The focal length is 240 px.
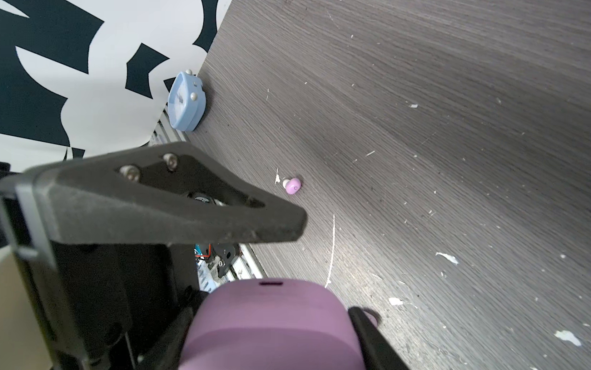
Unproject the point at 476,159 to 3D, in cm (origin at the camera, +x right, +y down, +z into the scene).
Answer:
(15.0, -2.0, 21.8)

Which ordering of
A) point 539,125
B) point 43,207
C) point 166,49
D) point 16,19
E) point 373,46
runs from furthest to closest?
point 166,49 → point 16,19 → point 373,46 → point 539,125 → point 43,207

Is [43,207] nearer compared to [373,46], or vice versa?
[43,207]

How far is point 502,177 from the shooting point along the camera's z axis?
20.8 cm

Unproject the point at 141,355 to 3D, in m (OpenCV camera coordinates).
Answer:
(-0.067, 0.069, 0.099)

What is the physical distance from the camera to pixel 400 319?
9.32 inches

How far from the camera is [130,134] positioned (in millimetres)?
546

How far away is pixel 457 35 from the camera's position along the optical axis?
23.4 cm

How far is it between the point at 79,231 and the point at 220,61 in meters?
0.46

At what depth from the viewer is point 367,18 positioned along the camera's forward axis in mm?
287

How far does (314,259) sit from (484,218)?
6.45 inches

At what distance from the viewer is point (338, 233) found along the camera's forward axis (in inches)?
10.98

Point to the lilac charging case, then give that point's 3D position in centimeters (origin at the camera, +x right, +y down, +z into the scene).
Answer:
(273, 341), at (-0.7, 4.2, 6.9)

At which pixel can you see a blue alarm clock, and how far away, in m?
(186, 108), 0.426 m

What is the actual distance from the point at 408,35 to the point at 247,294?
285 mm

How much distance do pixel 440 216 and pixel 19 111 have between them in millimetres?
687

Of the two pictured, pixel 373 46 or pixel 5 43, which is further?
pixel 5 43

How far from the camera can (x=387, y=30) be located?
272mm

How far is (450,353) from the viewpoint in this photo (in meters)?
0.21
